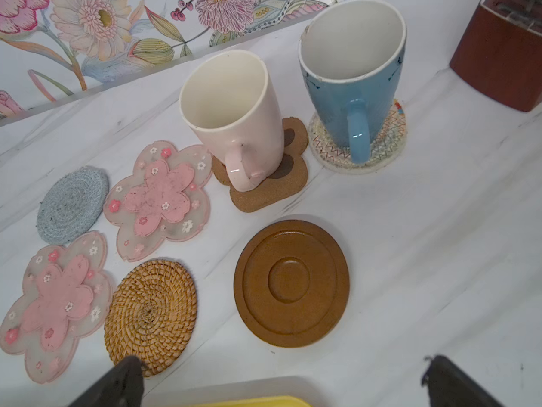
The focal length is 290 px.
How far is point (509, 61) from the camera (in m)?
0.260
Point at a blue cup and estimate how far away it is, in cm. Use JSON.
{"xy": [353, 39], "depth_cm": 25.4}
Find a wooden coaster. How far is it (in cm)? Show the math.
Pixel: (290, 271)
Opposite edges: (234, 283), (349, 283)
Size in the image = 349 − 234 = 115 px
Physical size ≈ 10.8 cm
Distance = focal length × physical size ÷ size in the image = 290 × 10.8 ÷ 115 = 27.2 cm
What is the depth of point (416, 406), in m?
0.216
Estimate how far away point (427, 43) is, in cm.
34.0
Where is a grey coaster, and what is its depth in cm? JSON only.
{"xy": [75, 197], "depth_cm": 39.2}
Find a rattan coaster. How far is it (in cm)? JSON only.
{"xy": [152, 312], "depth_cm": 29.8}
